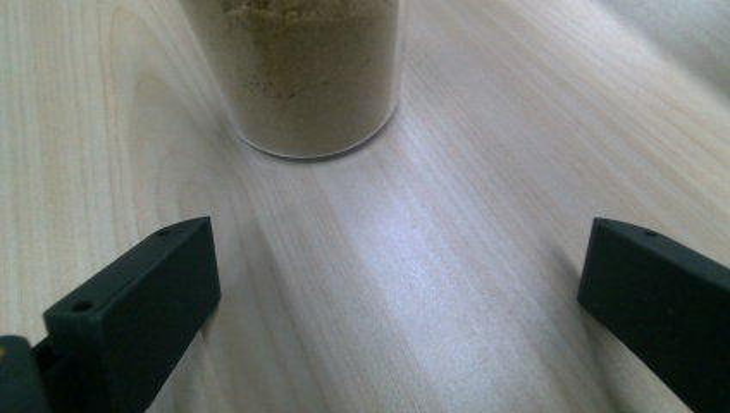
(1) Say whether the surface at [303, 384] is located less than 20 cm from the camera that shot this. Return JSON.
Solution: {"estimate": true}
